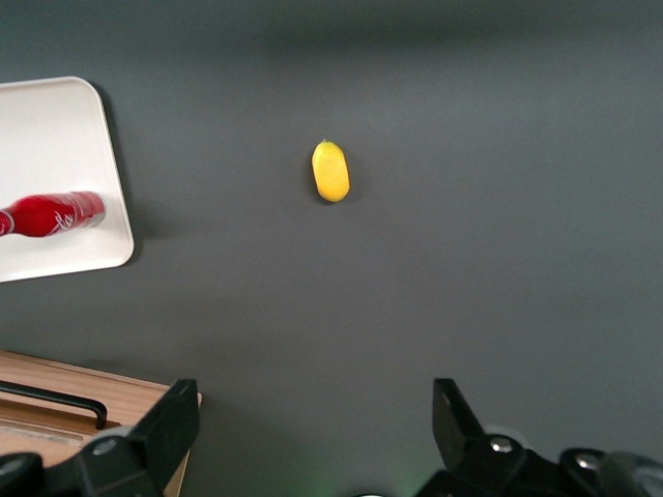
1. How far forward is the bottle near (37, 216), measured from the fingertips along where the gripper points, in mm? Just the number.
277
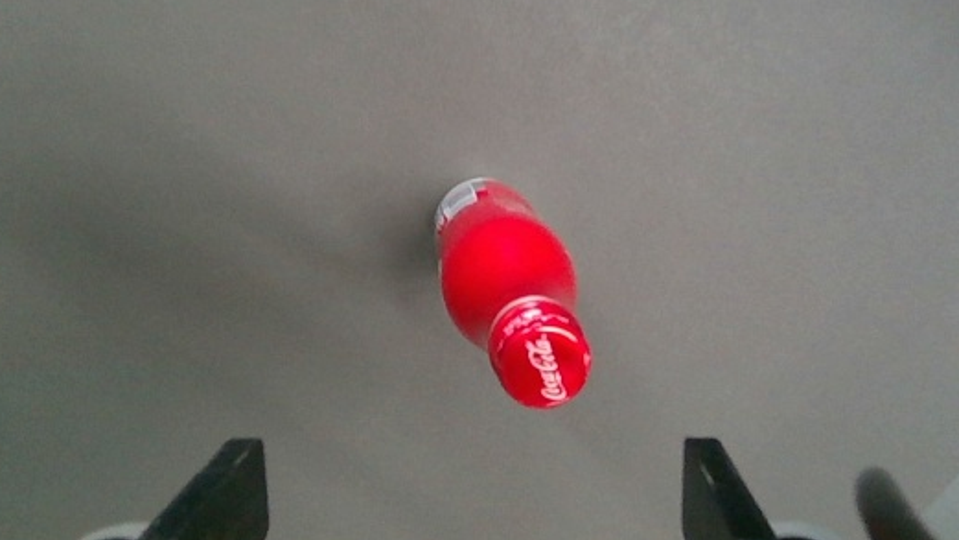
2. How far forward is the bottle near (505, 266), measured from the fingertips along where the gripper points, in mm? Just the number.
81
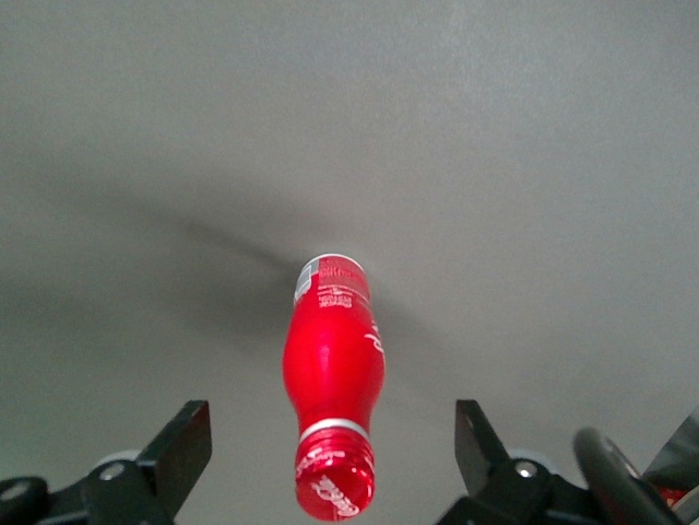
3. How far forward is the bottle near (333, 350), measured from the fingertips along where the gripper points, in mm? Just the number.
26
